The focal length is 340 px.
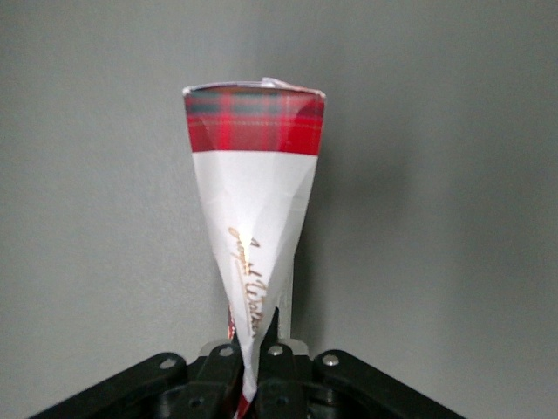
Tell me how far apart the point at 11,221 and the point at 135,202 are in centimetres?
8.5

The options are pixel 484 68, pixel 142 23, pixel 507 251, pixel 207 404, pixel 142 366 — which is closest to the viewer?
pixel 207 404

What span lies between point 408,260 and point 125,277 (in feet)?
0.695

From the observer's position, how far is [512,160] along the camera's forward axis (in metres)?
0.255

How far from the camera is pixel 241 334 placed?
12.0 centimetres

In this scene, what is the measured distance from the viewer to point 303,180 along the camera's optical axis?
12.2cm

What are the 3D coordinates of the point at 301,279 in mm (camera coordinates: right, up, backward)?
(15, -49, -254)

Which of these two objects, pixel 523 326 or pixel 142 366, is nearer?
pixel 142 366

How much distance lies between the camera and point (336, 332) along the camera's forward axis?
0.866 ft

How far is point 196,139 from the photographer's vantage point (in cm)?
12.0

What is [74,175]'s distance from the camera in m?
0.232

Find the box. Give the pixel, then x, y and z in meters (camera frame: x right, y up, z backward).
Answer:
(255,219), at (-0.009, -0.002, -0.116)

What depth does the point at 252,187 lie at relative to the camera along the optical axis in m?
0.116

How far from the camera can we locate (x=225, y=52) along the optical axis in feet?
0.750

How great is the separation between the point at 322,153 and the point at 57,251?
0.201 meters

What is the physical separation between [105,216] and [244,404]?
17.6cm

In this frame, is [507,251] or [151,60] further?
[507,251]

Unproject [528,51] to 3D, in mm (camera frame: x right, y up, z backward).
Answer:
(179, 117, -244)
